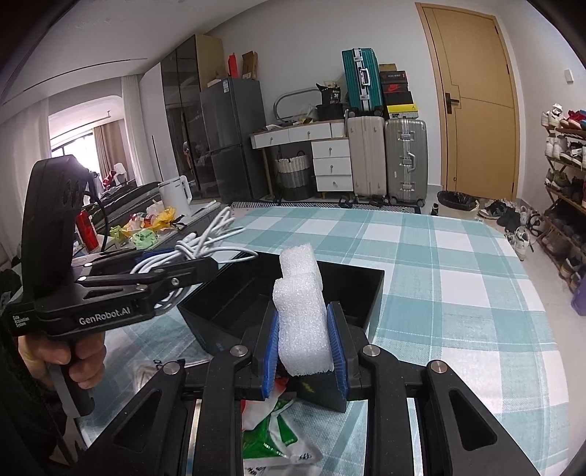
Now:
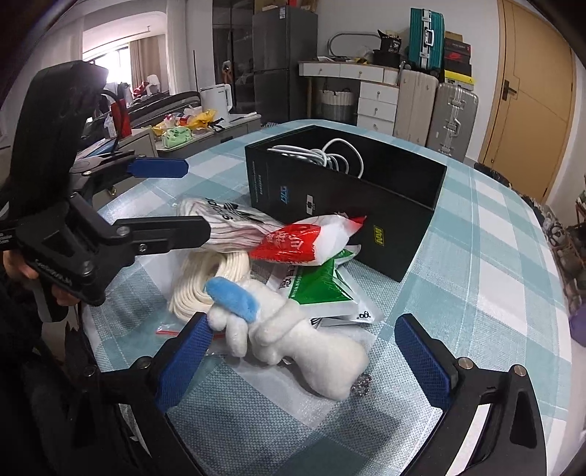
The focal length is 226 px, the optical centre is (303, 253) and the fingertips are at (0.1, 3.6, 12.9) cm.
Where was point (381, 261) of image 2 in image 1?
[321, 399]
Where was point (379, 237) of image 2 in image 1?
[309, 388]
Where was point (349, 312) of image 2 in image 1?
[285, 462]
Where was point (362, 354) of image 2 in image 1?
out of view
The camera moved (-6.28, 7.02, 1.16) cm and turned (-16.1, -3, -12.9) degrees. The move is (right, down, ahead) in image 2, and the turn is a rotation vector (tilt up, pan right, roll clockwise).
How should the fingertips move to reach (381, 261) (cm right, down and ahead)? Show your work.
In image 1: (321, 399)
Lens distortion: too large to triangulate
Depth ~ 17.5 cm
Right of the camera ~ 6.3 cm
Down from the camera ~ 0.6 cm
From the fingertips = (right, down, depth) - fingertips = (6.3, 0.6, 17.5) - (0.1, 3.6, 12.9) = (6.2, -3.0, 4.6) cm
Between the fingers? no
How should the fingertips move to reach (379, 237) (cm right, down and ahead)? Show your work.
In image 1: (309, 388)
Lens distortion: too large to triangulate
Depth ~ 16.3 cm
Right of the camera ~ 5.7 cm
Down from the camera ~ -1.2 cm
From the fingertips = (right, down, depth) - fingertips = (5.7, -1.2, 16.3) - (0.1, 3.6, 12.9) = (5.6, -4.8, 3.4) cm
Between the fingers? no
